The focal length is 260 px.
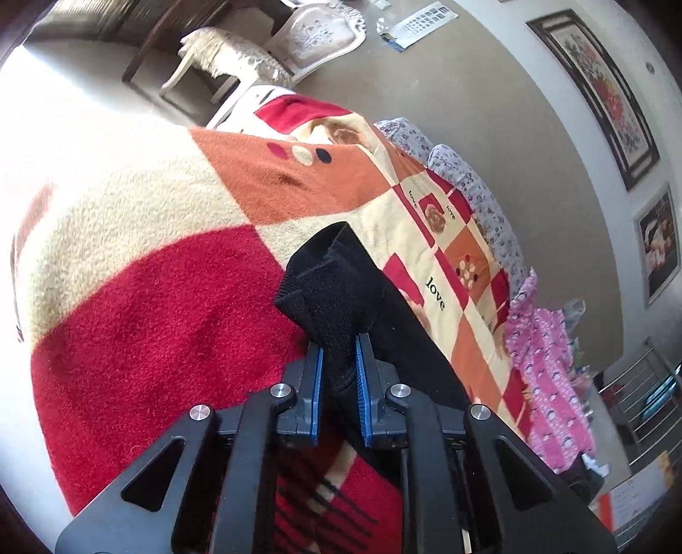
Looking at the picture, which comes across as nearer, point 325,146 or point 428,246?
point 325,146

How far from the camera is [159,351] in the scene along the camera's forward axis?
0.079 metres

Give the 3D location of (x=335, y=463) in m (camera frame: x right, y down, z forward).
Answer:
(-0.001, 0.092, 0.107)

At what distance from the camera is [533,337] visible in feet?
3.979

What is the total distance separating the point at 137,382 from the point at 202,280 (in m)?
0.055

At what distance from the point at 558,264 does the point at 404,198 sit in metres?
1.513

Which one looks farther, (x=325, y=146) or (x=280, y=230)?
(x=325, y=146)

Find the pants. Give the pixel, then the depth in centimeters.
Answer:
[336, 290], 13.0 centimeters

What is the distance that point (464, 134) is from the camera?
3.859ft

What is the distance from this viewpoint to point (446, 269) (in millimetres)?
460

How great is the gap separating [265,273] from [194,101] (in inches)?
60.27

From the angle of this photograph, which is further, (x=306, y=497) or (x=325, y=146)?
(x=325, y=146)

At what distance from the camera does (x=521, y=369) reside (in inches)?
43.50

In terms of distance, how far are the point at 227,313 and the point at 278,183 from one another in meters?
0.145

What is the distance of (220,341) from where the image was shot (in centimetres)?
10.0

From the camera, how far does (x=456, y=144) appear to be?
1211 millimetres

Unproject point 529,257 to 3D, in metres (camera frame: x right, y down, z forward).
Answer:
(1.179, -0.127, 1.293)

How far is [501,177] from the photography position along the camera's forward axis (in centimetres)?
119.5
